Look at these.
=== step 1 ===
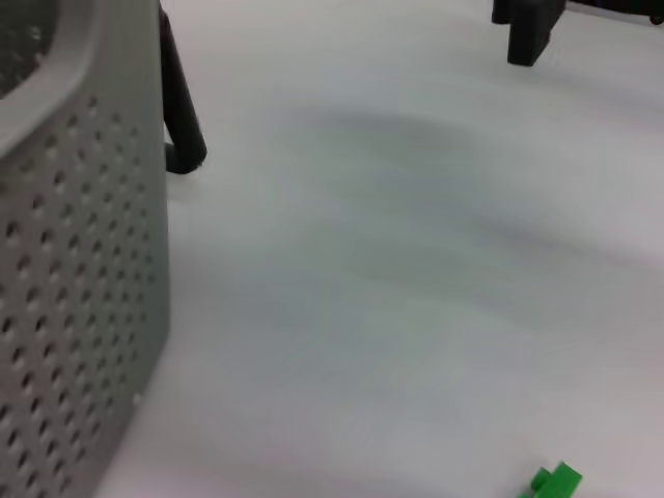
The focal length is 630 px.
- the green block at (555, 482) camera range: 9.4 in.
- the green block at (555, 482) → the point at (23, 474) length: 7.1 in.
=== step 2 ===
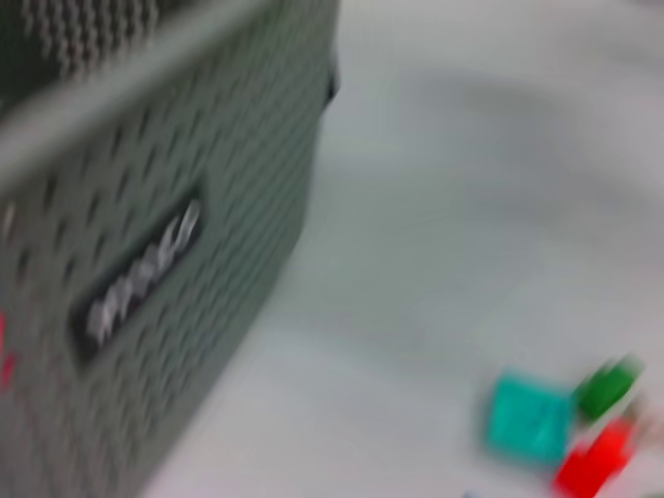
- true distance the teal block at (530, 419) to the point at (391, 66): 13.1 in.
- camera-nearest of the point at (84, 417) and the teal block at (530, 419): The point at (84, 417).
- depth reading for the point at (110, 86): 5.1 in.
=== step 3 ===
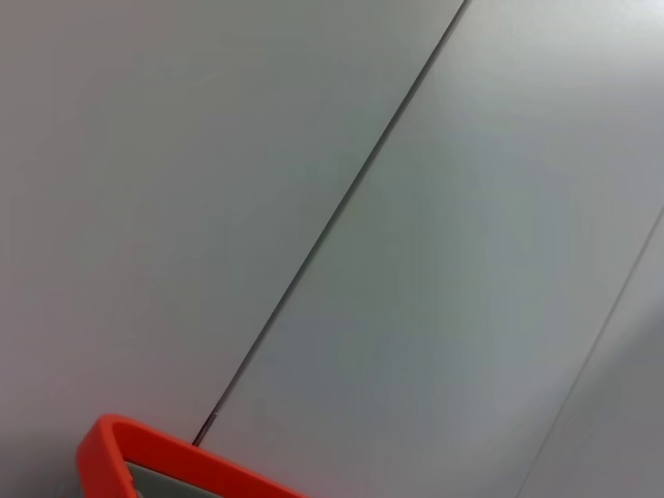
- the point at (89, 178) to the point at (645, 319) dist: 26.9 in.
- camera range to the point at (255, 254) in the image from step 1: 13.1 in.
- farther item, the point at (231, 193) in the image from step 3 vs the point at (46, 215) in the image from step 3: The point at (231, 193) in the image from step 3.
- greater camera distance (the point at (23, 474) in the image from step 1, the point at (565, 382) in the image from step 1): The point at (565, 382) in the image from step 1.
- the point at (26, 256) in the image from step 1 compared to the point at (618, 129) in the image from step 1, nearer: The point at (26, 256) in the image from step 1.
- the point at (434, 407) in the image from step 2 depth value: 10.9 in.
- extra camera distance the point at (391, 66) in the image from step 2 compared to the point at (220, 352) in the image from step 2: 10.2 in.
